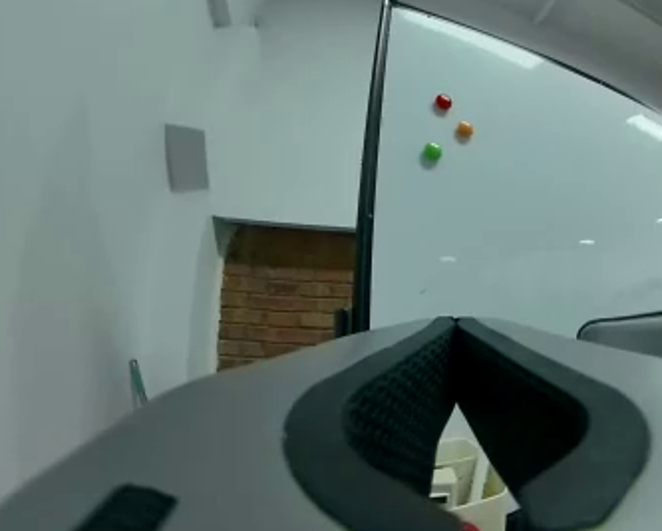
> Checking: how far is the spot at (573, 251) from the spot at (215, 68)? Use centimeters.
about 125.1cm
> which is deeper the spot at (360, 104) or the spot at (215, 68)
the spot at (360, 104)
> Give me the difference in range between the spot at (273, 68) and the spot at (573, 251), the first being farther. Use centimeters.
about 78.5cm
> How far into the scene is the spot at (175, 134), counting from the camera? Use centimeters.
about 93.9cm
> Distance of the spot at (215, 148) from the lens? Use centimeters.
about 105.5cm
